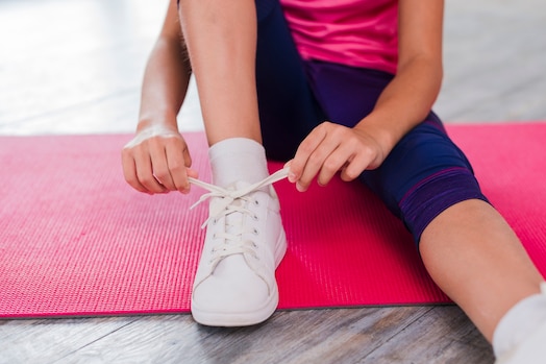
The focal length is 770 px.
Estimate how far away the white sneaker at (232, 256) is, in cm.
94.2
